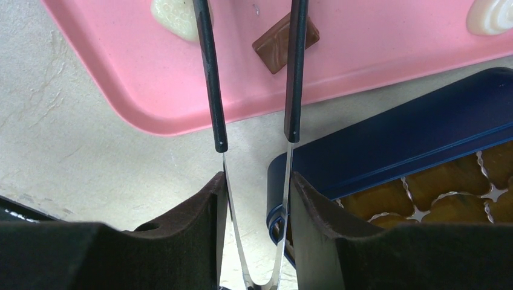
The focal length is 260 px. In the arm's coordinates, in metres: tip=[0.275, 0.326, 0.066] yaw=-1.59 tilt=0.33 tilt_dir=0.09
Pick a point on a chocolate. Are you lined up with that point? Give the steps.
Chocolate: pixel (271, 45)
Spot straight below the gripper: (261, 130)
Error right in the image ≈ 0.006 m
Error up in the image ≈ 0.064 m
Image right, in the arm's axes = (cos(yaw), sin(yaw)) = (cos(-1.59), sin(-1.59)) = (-0.019, -1.000)
Image up, in the arm's axes = (-sin(yaw), cos(yaw)) = (1.000, -0.019)
Move = error right · image right + error up · image up = 0.006 · (-0.019, -1.000) + 0.064 · (1.000, -0.019) = (0.064, -0.007) m
Goal = tip + move = (0.275, 0.326) + (0.064, -0.007) = (0.339, 0.319) m
Distance to move = √(0.064² + (-0.007)²) = 0.064 m
Lined up (within 0.02 m)? 0.064 ≥ 0.02, so no
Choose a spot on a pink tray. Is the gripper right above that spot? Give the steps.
Pink tray: pixel (392, 41)
Spot straight below the gripper: (261, 130)
Error right in the image ≈ 0.078 m
Error up in the image ≈ 0.065 m
Image right, in the arm's axes = (cos(yaw), sin(yaw)) = (cos(-1.59), sin(-1.59)) = (-0.019, -1.000)
Image up, in the arm's axes = (-sin(yaw), cos(yaw)) = (1.000, -0.019)
Move = error right · image right + error up · image up = 0.078 · (-0.019, -1.000) + 0.065 · (1.000, -0.019) = (0.064, -0.079) m
Goal = tip + move = (0.275, 0.326) + (0.064, -0.079) = (0.339, 0.247) m
Distance to move = √(0.064² + (-0.079)²) = 0.102 m
Lined up (within 0.02 m)? 0.102 ≥ 0.02, so no
